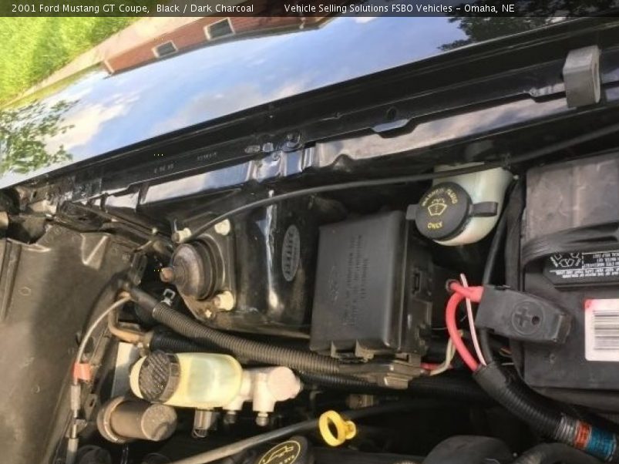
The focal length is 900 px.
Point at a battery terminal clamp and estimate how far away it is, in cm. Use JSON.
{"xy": [522, 316], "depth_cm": 82.3}
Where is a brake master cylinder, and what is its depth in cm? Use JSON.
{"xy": [210, 382], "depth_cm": 99.7}
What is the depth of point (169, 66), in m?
1.003
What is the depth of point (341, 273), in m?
0.953
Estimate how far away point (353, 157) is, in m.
0.882
